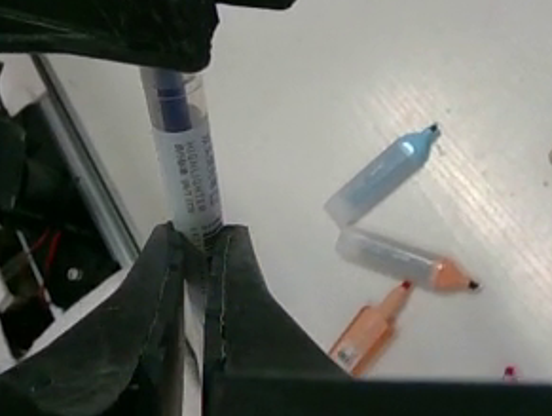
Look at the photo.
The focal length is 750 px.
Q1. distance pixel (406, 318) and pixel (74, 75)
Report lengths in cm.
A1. 39.1

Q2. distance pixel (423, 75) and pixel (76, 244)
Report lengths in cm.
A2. 32.7

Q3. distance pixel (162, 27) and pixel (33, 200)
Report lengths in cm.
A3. 55.0

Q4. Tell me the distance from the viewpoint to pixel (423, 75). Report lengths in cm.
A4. 57.3

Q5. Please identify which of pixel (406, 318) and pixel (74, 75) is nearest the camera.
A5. pixel (406, 318)

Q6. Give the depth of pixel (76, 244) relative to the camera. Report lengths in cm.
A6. 65.1

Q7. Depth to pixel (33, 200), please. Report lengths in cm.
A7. 61.6

